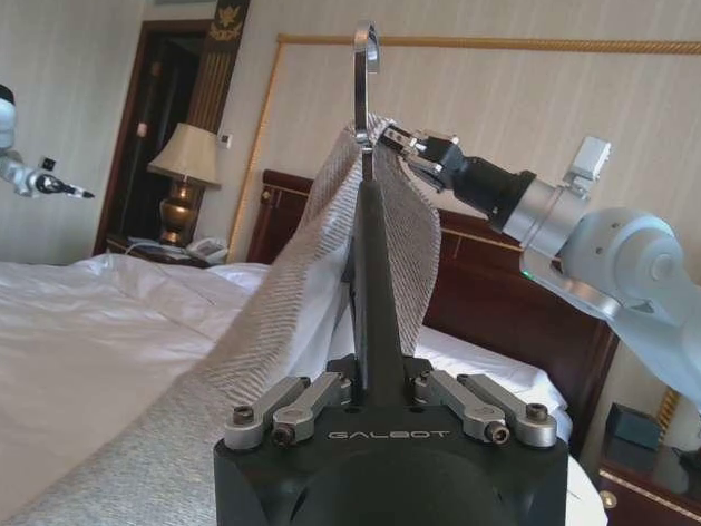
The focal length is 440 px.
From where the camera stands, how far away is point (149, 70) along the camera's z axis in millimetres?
3453

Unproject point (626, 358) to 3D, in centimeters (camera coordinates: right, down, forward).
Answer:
(103.1, 35.6, 161.8)

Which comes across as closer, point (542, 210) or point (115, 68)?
point (542, 210)

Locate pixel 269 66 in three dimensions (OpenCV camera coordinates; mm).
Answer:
(-496, -1203, 2689)

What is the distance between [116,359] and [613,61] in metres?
2.01

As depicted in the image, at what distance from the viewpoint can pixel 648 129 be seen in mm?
1652

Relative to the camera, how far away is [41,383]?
0.78 metres

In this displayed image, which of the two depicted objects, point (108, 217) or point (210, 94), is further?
point (108, 217)

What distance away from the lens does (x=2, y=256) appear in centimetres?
312.1

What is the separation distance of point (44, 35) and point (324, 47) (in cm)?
200.8

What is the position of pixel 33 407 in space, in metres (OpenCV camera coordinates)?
(-0.520, 0.237, 0.715)

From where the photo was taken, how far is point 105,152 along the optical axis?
346.8cm

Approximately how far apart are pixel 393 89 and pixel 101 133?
2.46 metres

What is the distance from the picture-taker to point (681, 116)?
5.251 ft

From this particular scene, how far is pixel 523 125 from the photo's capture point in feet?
6.21

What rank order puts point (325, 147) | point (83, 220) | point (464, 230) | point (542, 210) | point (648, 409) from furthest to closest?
point (83, 220)
point (325, 147)
point (464, 230)
point (648, 409)
point (542, 210)

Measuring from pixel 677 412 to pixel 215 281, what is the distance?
1794mm

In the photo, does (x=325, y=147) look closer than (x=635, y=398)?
No

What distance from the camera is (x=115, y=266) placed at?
1686 mm

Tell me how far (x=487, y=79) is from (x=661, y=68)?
655mm

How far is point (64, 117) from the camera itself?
125.14 inches

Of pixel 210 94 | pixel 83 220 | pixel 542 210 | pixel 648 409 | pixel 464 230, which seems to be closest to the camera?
pixel 542 210

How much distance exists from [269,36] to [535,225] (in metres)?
2.75
